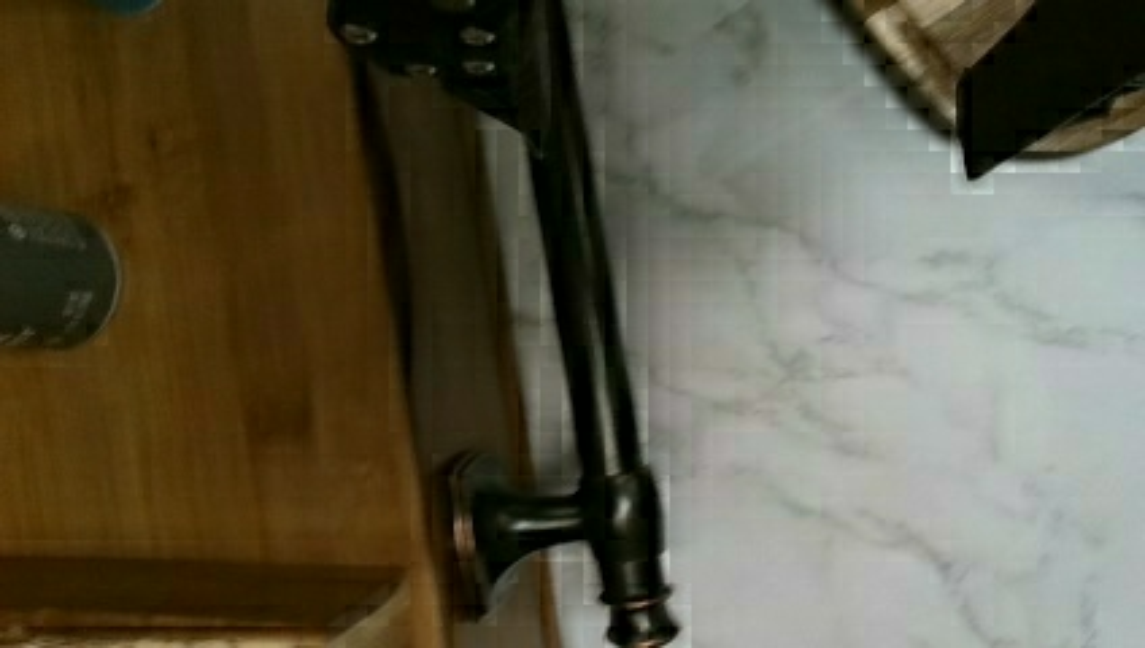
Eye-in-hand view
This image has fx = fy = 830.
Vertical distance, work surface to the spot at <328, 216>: 0.127 metres.
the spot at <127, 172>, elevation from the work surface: 0.127 metres.
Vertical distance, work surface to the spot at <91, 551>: 0.128 metres.
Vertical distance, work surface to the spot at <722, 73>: 0.000 metres.
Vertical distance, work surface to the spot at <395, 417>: 0.126 metres.
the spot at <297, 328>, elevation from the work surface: 0.127 metres.
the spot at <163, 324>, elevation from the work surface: 0.127 metres.
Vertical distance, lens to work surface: 0.346 metres.
